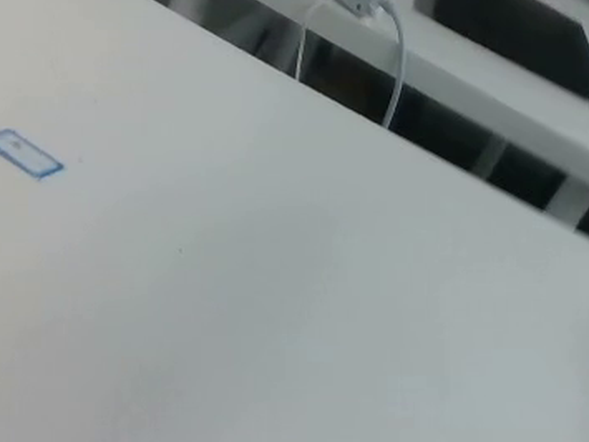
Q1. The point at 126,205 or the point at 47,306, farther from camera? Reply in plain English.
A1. The point at 126,205 sits farther back.

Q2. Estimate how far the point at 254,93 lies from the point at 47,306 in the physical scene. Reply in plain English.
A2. About 27.0 cm apart.

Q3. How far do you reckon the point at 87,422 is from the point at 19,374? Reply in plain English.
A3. About 3.0 cm apart.

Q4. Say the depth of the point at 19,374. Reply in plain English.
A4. 37.4 cm or so.

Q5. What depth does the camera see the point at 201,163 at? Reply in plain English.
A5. About 54.9 cm.

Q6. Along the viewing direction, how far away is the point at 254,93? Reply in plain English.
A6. 64.2 cm, roughly.

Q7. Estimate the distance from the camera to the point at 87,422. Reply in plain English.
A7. 37.0 cm.

